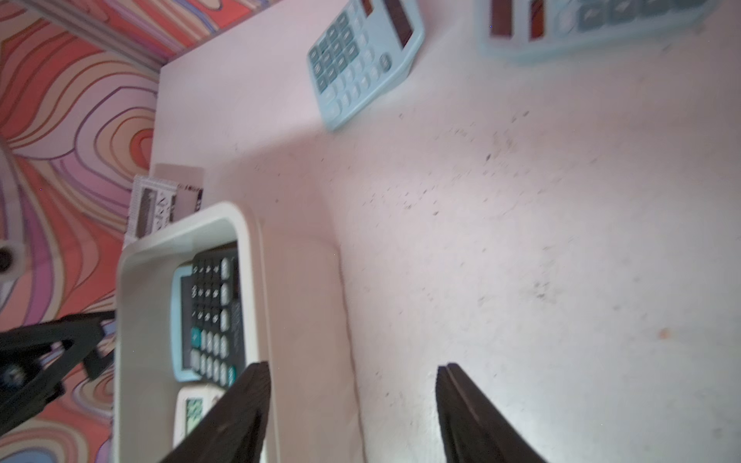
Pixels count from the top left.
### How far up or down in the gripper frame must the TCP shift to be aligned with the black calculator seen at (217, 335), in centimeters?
10.6 centimeters down.

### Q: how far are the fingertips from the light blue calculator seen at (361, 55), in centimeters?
30.5 centimeters.

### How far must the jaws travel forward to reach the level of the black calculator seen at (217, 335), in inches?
4.6 inches.

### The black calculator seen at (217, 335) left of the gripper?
Yes.

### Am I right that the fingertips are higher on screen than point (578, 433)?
Yes.

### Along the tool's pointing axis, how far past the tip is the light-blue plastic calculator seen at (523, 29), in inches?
7.7 inches.

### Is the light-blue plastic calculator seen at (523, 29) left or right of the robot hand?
Right.

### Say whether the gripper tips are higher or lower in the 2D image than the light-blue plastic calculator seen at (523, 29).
Lower.

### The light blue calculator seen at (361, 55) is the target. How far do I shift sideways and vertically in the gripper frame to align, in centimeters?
0.1 centimeters right and 12.2 centimeters up.

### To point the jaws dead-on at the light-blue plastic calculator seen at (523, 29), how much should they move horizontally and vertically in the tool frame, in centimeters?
13.3 centimeters right and 13.0 centimeters up.

